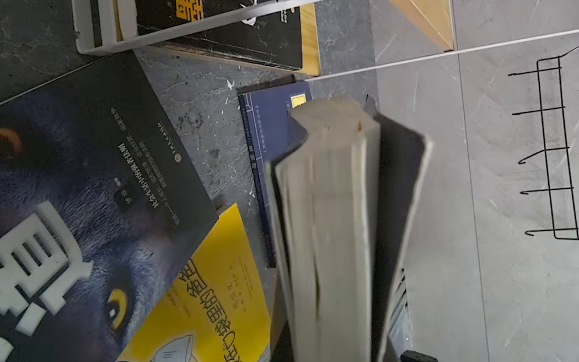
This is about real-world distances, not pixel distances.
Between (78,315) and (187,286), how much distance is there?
3.76 inches

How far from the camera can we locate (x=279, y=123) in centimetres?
43.9

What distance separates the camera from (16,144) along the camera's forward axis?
200mm

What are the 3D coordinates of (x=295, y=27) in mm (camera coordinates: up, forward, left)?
(159, 392, -8)

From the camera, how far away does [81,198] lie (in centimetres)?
23.0

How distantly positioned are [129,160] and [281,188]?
0.712 feet

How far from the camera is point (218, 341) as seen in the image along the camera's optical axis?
339 mm

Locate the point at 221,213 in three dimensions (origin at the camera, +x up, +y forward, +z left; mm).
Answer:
(-26, 368, 62)

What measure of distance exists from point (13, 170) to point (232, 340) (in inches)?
8.89

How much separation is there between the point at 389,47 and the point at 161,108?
701 mm

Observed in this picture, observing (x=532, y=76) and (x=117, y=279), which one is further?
(x=532, y=76)

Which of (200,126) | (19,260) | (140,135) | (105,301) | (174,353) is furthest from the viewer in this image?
(200,126)

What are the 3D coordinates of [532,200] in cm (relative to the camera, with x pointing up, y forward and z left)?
(-3.9, 73.5, -51.5)

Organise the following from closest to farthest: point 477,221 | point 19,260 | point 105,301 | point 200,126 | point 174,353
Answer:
1. point 19,260
2. point 105,301
3. point 174,353
4. point 200,126
5. point 477,221

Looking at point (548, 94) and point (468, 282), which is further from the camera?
point (468, 282)

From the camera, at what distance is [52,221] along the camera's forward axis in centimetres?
21.5

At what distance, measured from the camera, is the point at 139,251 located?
262 millimetres

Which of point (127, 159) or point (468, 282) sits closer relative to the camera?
point (127, 159)

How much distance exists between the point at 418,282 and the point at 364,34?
0.56m

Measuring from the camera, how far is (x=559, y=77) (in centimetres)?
66.8

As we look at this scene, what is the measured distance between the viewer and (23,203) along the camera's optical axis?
8.00 inches

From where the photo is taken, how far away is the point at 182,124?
1.083 ft

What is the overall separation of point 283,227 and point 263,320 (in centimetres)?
35.1
